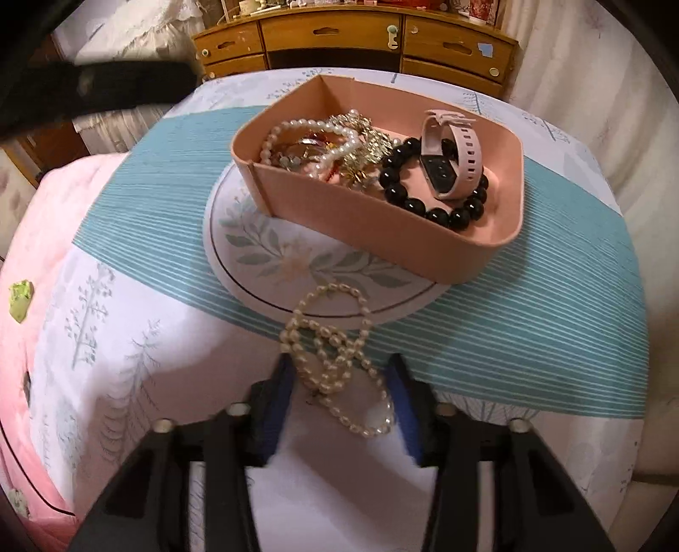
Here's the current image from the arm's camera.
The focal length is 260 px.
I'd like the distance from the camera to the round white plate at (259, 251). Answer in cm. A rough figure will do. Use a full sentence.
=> The camera is separated from the round white plate at (259, 251) by 16 cm.
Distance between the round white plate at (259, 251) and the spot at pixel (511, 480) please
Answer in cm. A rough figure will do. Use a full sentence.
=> Measured point to point, the round white plate at (259, 251) and the spot at pixel (511, 480) are 17 cm apart.
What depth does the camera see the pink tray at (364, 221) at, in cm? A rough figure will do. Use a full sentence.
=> From the lens, the pink tray at (364, 221) is about 12 cm away.
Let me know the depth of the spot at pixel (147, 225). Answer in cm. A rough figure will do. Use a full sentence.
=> The z-distance from the camera to the spot at pixel (147, 225) is 18 cm.
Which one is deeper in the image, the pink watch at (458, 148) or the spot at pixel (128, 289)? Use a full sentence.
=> Between the spot at pixel (128, 289) and the pink watch at (458, 148), the greater distance from the camera belongs to the spot at pixel (128, 289).
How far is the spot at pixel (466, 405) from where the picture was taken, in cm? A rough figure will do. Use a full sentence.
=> From where the picture was taken, the spot at pixel (466, 405) is about 12 cm away.
